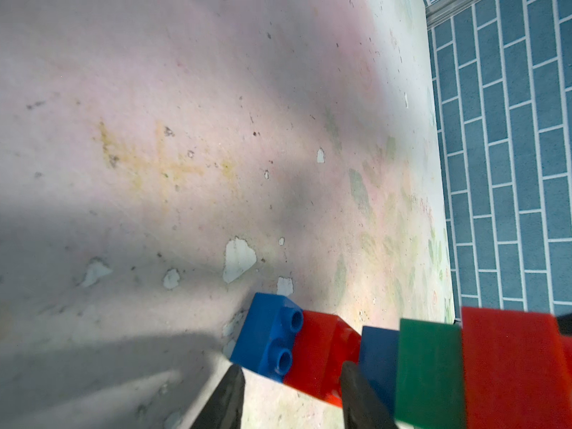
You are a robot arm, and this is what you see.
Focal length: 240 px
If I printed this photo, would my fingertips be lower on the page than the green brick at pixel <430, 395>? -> no
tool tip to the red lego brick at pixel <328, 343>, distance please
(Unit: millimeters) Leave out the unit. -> 17
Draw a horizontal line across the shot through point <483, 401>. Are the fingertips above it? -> yes
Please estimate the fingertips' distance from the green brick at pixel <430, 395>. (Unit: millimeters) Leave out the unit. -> 48
